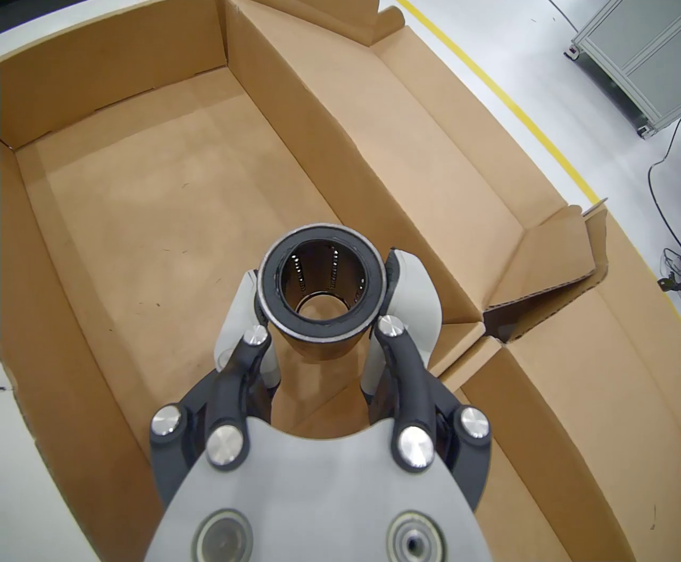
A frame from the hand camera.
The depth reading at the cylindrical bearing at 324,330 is 9.8 centimetres.
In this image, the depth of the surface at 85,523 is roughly 9.1 centimetres.
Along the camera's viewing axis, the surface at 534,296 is 13.4 centimetres out.
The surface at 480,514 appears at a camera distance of 17.5 centimetres.
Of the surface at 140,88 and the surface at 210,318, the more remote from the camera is the surface at 140,88.
